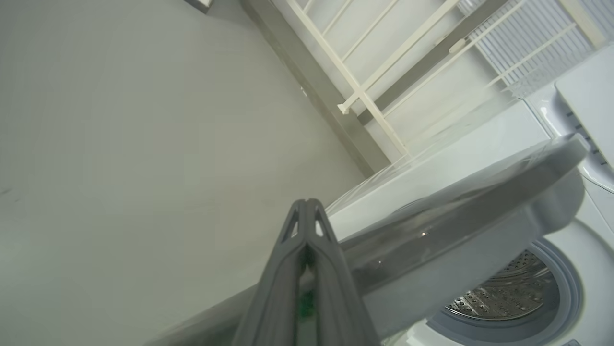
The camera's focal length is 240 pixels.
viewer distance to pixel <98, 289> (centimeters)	41.4
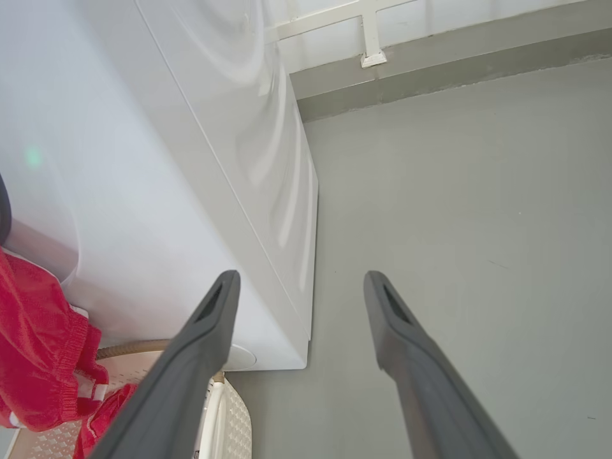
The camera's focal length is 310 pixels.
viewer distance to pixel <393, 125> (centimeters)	79.2
